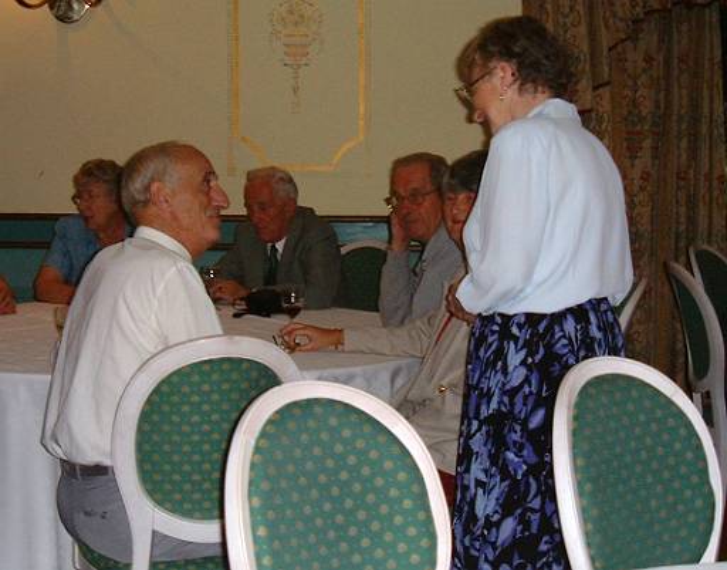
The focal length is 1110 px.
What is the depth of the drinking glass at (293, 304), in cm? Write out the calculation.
Endpoints: (291, 285), (294, 318)
True span ~ 9.9 cm
Apparent span = sqrt((294 - 291)**2 + (318 - 285)**2) = 33 px
Depth = focal length * true span / apparent span = 1110 * 9.9 / 33 = 333.0 cm
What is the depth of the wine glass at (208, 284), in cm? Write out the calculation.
Endpoints: (213, 267), (217, 309)
True span ~ 14.1 cm
Apparent span = sqrt((217 - 213)**2 + (309 - 267)**2) = 42 px
Depth = focal length * true span / apparent span = 1110 * 14.1 / 42 = 372.6 cm
